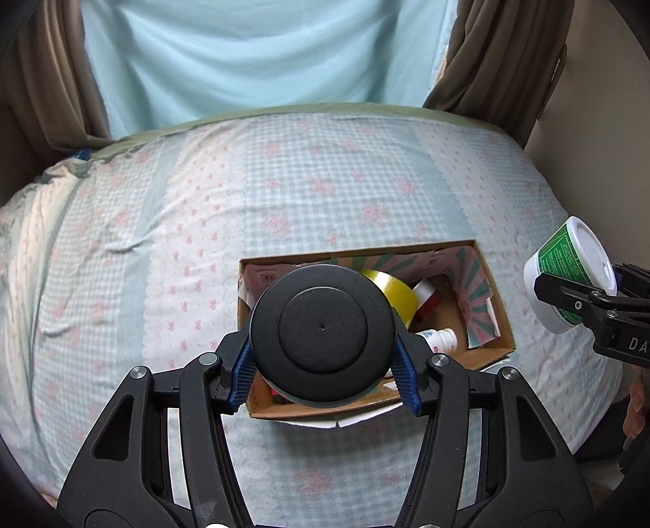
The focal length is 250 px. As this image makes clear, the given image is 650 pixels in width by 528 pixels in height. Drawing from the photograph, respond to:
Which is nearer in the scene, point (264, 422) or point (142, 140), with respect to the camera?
point (264, 422)

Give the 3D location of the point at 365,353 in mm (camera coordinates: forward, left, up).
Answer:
(71, -12, -32)

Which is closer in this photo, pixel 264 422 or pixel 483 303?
pixel 264 422

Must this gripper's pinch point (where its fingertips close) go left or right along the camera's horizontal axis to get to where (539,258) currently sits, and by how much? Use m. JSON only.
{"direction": "right", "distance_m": 0.160}

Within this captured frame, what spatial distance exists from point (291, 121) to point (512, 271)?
608 millimetres

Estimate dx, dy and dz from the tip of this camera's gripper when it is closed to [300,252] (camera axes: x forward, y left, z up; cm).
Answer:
(25.9, 4.0, 3.0)

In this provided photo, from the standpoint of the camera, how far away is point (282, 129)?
54.9 cm

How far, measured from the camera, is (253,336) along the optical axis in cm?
7.4

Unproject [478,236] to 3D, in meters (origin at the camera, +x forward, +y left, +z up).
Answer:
(0.431, -0.301, 0.023)

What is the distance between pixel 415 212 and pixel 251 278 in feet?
1.048

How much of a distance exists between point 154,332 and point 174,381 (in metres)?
0.328

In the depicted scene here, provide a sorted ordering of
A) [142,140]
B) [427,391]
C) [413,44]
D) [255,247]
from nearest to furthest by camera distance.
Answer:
[427,391]
[255,247]
[142,140]
[413,44]

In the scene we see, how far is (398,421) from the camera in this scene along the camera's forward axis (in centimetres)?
26.8

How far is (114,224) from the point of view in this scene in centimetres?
38.8

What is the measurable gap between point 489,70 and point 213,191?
88.8 centimetres

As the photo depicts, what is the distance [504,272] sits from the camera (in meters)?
0.397

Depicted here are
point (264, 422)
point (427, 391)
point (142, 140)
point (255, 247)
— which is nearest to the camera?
point (427, 391)

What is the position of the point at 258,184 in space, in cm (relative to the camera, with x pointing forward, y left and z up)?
(45.9, 13.0, 12.4)

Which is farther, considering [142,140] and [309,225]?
[142,140]

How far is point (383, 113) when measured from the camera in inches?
24.34

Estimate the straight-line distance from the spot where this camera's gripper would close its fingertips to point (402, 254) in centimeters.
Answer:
19.6

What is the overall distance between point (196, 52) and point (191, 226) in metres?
0.658

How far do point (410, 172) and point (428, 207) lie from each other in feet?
0.331

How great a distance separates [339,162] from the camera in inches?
19.77

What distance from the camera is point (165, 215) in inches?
16.05

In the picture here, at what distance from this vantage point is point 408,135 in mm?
577

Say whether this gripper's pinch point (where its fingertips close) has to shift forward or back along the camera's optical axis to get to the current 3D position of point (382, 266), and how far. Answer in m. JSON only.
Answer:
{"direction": "forward", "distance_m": 0.186}
